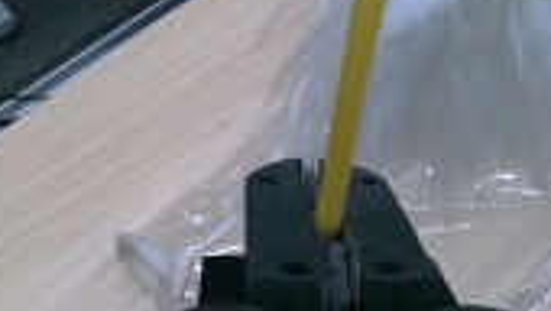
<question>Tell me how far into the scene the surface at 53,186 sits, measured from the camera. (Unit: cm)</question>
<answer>47.0</answer>
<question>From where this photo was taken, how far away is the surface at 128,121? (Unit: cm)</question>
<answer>49.4</answer>
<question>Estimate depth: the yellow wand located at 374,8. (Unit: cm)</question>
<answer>8.7</answer>
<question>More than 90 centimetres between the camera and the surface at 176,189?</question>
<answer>No</answer>
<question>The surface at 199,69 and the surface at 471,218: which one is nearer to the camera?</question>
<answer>surface at 471,218</answer>
